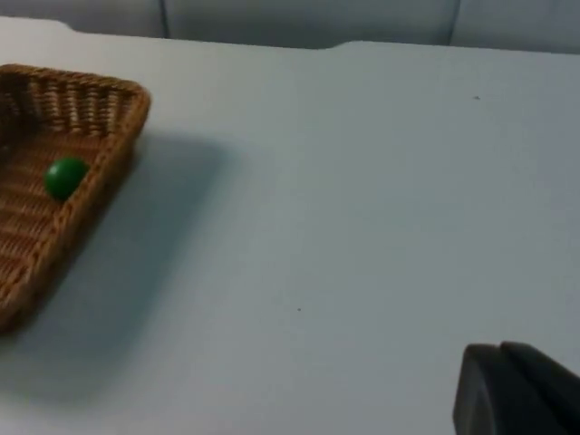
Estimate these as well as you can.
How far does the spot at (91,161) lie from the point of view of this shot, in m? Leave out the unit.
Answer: 0.570
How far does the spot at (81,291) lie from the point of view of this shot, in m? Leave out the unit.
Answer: 0.466
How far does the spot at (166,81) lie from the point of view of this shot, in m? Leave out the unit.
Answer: 0.680
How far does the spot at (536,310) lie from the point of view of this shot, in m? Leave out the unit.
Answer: 0.446
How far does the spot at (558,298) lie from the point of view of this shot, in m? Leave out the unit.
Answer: 0.454
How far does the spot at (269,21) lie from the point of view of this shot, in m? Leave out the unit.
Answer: 0.780
